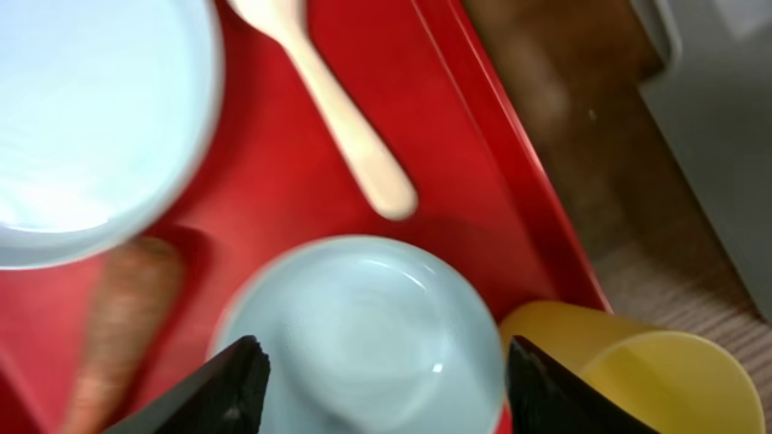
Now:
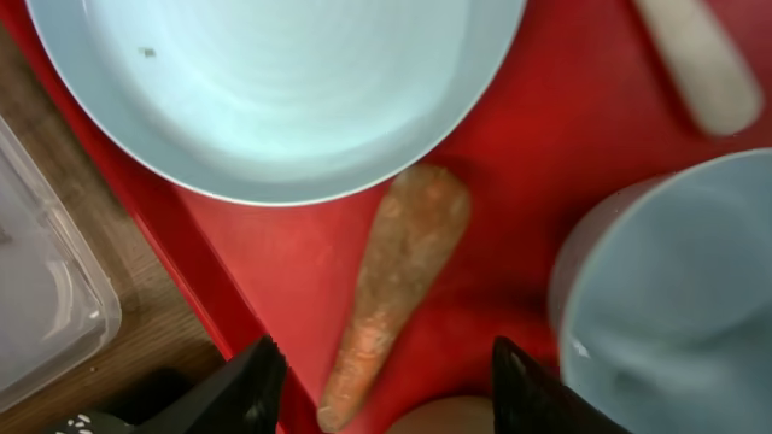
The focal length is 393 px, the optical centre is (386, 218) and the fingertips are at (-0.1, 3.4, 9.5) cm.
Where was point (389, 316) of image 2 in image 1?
[101, 367]
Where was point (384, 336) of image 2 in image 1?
[105, 385]
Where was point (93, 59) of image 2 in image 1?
out of view
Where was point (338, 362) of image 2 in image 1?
[64, 415]
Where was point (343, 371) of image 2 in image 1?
[68, 421]
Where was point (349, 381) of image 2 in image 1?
[72, 430]
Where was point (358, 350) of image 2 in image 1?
[80, 400]
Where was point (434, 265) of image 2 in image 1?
[142, 321]
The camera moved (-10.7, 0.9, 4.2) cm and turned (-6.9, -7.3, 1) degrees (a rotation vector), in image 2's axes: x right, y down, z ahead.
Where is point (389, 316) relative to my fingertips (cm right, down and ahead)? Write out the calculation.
In image 1: (101, 367)
Lens distortion: small
Without the rotation = (101, 367) rotated by (6.9, 7.3, -1) degrees = (182, 310)
Shift in x = 182 - 389 = -207 px
Pixels from centre = 182 - 386 = -204 px
Depth = (focal length * move right - pixels from centre * move ahead) / shift = (393 * (-10.7) - (-204) * 4.2) / (-207) = (-4205.1 - (-856.8)) / (-207) = -3348.3 / (-207) = 16.2 cm
Right of the camera = (x - centre x) * depth / focal length = (389 - 386) * 16.2 / 393 = 0.1 cm
Down from the camera = (y - centre y) * depth / focal length = (316 - 218) * 16.2 / 393 = 4.0 cm
Offset = (right, down, depth) - fingertips = (0.1, 4.0, 16.2) - (-0.1, 3.4, 9.5) = (0.2, 0.6, 6.7) cm
Between the fingers? no
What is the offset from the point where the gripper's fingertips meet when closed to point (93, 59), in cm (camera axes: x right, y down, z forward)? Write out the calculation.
In image 1: out of view, so can't triangulate
Estimated depth: about 15.7 cm
Right of the camera: about -11.9 cm
Down from the camera: about -6.5 cm
Offset = (right, down, depth) - fingertips = (-11.9, -6.5, 15.7) - (-0.1, 3.4, 9.5) = (-11.8, -9.9, 6.2) cm
Between the fingers? no
